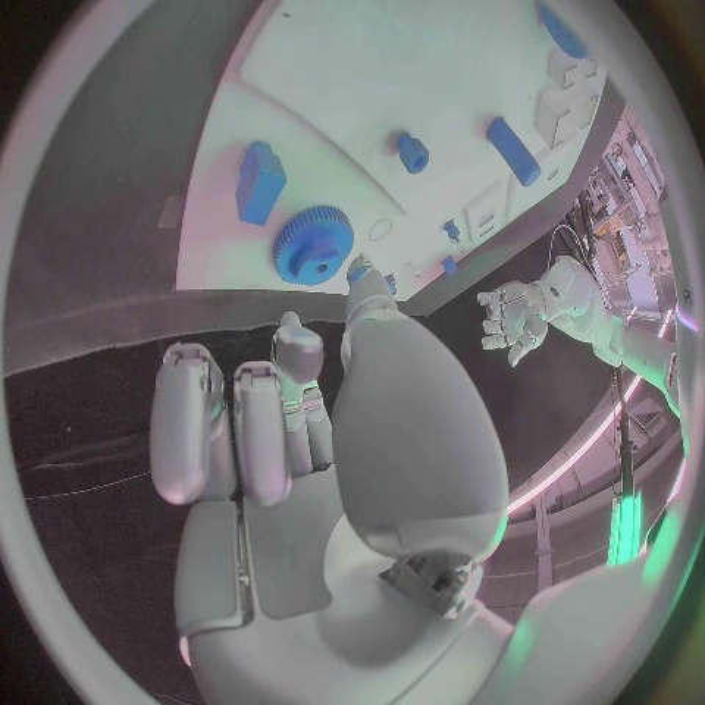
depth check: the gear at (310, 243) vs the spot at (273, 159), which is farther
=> My answer is the gear at (310, 243).
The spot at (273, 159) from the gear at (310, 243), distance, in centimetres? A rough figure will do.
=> approx 6cm
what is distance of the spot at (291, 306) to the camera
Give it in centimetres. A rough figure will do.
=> The camera is 22cm from the spot at (291, 306).
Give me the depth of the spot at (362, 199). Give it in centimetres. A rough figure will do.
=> Roughly 13cm.
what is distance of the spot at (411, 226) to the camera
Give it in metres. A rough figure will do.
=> 0.18m or so.
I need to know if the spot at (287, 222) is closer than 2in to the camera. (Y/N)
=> N
